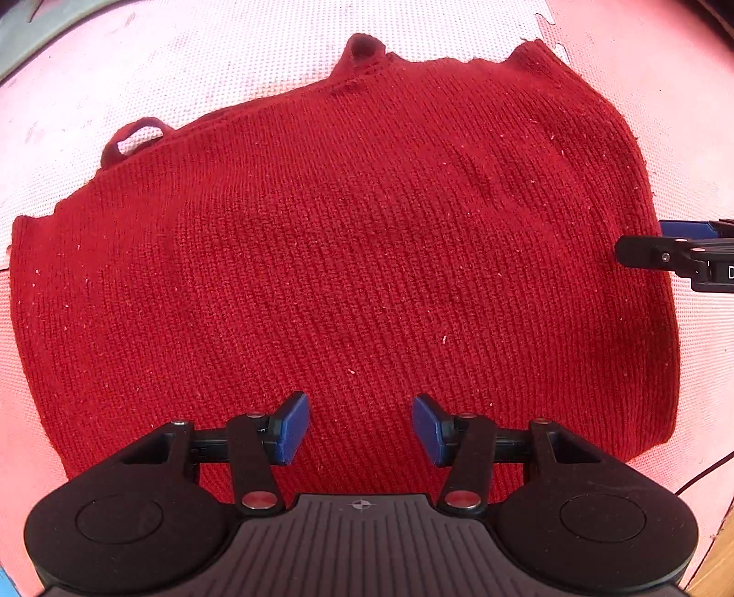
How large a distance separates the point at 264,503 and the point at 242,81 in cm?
23.7

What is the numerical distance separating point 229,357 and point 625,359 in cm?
23.8

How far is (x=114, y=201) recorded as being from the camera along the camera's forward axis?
0.544ft

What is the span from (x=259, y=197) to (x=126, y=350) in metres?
0.11

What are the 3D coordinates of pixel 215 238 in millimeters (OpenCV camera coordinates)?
(-76, -36, 163)

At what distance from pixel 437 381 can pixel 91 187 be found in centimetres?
24.9

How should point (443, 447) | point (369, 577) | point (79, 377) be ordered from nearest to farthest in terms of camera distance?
point (369, 577)
point (443, 447)
point (79, 377)

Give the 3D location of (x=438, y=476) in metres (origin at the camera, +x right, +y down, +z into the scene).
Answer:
(0.042, 0.096, 0.181)

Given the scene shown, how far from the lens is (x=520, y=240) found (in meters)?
0.17

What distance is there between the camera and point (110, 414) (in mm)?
160

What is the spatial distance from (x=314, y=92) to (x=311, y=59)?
4.2cm

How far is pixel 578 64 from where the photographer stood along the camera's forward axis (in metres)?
0.20

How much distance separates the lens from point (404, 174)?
0.534ft

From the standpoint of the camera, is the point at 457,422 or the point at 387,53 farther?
the point at 387,53

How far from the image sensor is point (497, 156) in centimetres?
16.8

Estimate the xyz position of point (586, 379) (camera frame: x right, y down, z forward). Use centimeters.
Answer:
(13.8, 4.3, 18.2)

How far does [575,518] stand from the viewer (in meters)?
0.05

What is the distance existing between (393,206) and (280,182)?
2.34 inches

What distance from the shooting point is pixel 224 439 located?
8.7cm

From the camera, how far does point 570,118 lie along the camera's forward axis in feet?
0.53

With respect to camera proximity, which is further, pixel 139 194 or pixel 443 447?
pixel 139 194

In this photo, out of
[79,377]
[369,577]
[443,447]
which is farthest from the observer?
[79,377]
